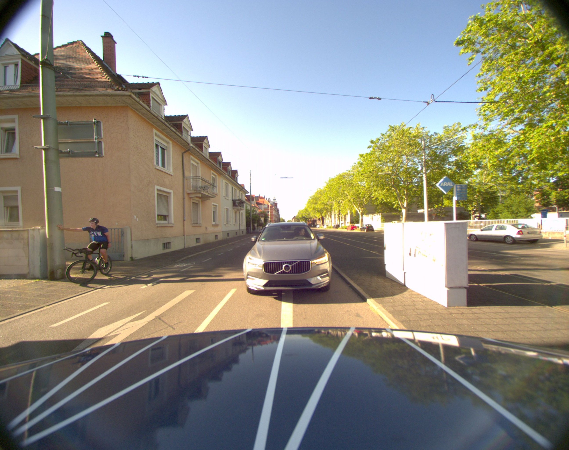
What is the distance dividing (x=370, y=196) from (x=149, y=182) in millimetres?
38420

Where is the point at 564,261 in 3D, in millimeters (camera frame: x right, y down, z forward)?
(10312, 1255, 7382)

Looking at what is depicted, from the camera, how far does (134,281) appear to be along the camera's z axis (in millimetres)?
6735

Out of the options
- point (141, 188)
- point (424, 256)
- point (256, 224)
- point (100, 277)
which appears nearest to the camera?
point (424, 256)

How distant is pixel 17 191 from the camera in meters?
9.21

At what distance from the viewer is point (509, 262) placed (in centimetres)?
727

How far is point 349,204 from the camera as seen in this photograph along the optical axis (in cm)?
5688

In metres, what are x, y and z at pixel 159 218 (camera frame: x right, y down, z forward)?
(-7.54, -0.52, 11.93)

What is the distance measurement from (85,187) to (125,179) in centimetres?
190

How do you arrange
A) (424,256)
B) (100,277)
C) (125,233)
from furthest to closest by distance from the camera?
(125,233) > (100,277) > (424,256)

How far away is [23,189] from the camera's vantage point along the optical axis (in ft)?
30.2

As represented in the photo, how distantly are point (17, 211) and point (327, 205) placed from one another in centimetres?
6942

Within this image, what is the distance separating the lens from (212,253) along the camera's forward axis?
43.3 ft

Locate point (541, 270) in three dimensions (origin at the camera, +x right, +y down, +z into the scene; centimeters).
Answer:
(767, 130, 599)

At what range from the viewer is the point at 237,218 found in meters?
29.1

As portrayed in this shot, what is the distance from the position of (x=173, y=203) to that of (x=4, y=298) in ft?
28.4

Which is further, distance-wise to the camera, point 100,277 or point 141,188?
point 141,188

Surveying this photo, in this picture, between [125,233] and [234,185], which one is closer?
[125,233]

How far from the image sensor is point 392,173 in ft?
91.5

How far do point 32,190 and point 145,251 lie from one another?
551 centimetres

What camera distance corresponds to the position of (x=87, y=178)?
9207mm

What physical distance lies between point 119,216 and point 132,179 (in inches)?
70.9

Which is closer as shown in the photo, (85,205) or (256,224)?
(85,205)
